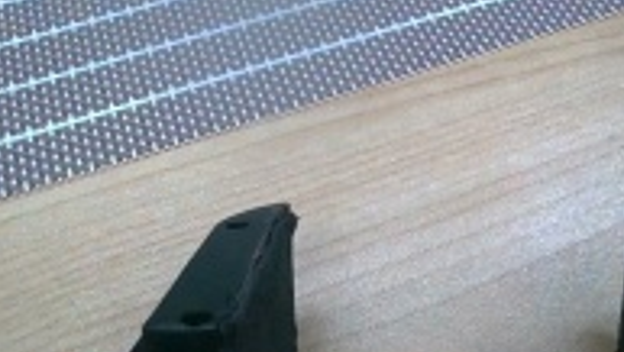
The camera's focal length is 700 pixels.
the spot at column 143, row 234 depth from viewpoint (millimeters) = 122
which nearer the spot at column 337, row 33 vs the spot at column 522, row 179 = spot at column 522, row 179
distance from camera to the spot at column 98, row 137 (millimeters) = 135
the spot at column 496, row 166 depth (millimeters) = 123
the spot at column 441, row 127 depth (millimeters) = 129
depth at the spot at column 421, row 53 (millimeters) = 140
